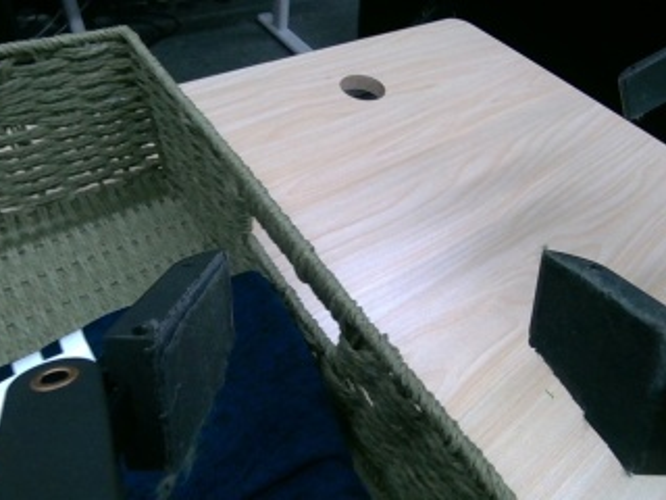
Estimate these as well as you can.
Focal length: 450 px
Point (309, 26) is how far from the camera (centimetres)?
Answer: Roughly 202.1 centimetres from the viewpoint.
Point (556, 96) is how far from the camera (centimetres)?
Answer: Roughly 53.2 centimetres from the viewpoint.
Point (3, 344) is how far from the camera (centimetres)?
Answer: Roughly 26.3 centimetres from the viewpoint.
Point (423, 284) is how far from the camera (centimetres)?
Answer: Roughly 33.3 centimetres from the viewpoint.
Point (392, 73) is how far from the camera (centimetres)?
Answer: Roughly 51.6 centimetres from the viewpoint.
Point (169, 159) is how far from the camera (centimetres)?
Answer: Roughly 32.5 centimetres from the viewpoint.
